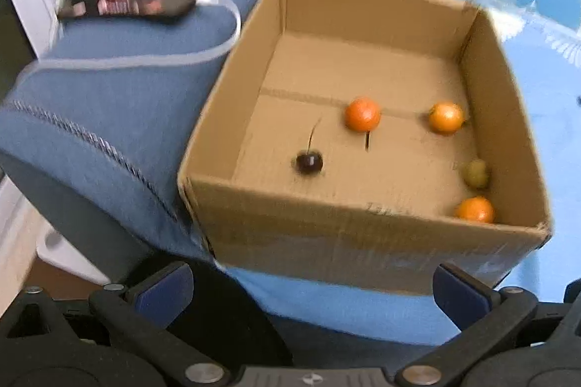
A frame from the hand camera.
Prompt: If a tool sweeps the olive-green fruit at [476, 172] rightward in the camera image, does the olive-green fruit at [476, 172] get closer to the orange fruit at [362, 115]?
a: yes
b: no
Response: b

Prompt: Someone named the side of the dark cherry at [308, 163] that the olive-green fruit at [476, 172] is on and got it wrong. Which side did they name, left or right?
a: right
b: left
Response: b

